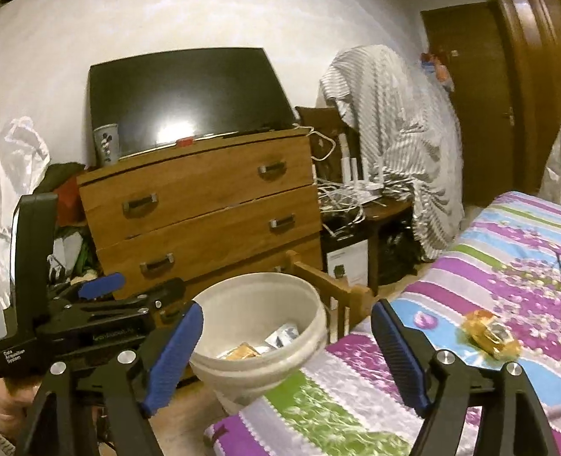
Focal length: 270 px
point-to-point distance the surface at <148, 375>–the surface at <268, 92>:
122.2 centimeters
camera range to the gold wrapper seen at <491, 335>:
25.1 centimeters
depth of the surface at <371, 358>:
30.3 centimeters
